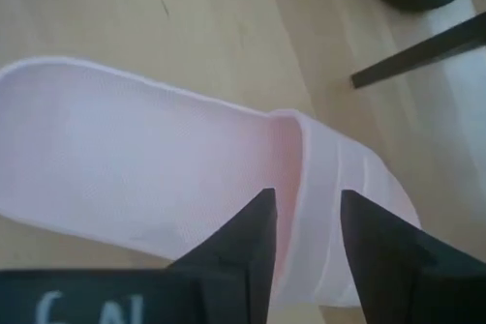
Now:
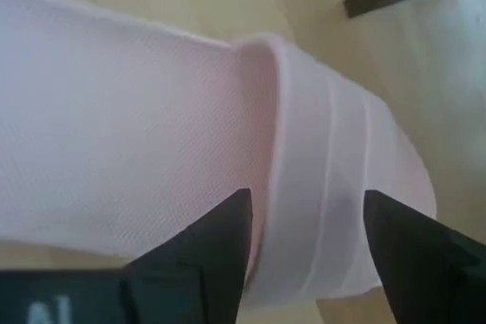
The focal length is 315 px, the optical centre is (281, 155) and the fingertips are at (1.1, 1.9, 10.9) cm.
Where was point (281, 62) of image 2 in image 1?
[306, 134]
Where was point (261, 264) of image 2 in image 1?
[286, 270]
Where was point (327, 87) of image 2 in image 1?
[337, 148]
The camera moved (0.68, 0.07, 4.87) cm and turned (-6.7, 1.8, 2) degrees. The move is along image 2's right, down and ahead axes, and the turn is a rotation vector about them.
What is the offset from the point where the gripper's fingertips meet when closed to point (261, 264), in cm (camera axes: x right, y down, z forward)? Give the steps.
Match in image 1: (286, 270)
Lens distortion: small
Without the rotation = (286, 270) rotated by (6.7, -1.8, -2) degrees = (279, 230)
Disparity in y = 230 − 264 = -34 px
Pixels from centre = 230 − 155 = 75 px
Depth = (focal length × move down − pixels from centre × move ahead) ÷ disparity = (315 × 0.07 − 75 × 4.87) ÷ (-34) = (22.05 − 365.25) ÷ (-34) = -343.2 ÷ (-34) = 10.1 cm
Right of the camera = (x − centre x) × depth ÷ focal length = (261 − 281) × 10.1 ÷ 315 = -0.6 cm
Down from the camera = (y − centre y) × depth ÷ focal length = (264 − 155) × 10.1 ÷ 315 = 3.5 cm
Offset = (right, down, depth) − fingertips = (-0.6, 3.5, 10.1) − (1.1, 1.9, 10.9) = (-1.7, 1.6, -0.8) cm
Would closing now pinch that exact spot? maybe
